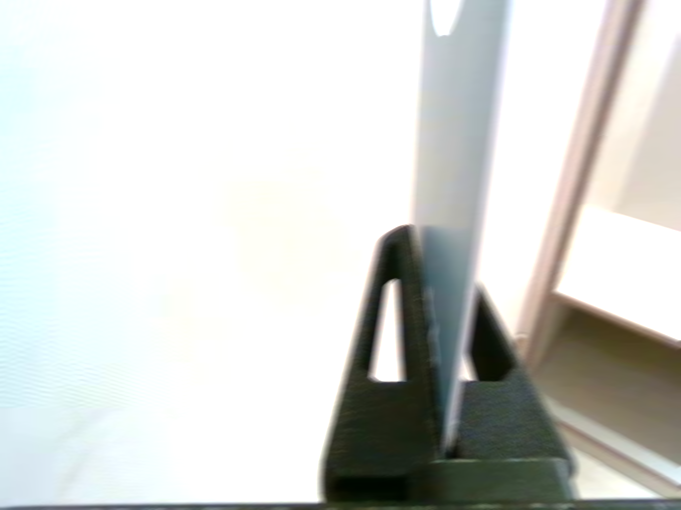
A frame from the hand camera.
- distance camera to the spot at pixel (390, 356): 43.1cm
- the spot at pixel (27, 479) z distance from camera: 20.1cm
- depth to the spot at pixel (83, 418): 21.1cm
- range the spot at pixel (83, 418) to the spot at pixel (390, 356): 27.3cm
